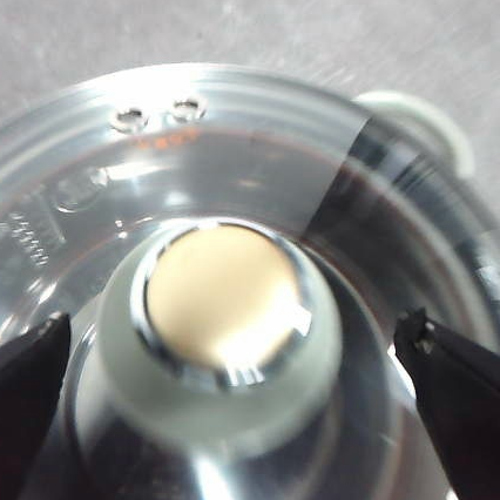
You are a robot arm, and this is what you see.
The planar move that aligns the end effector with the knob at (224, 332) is 0.1 inches to the left and 0.1 inches down.
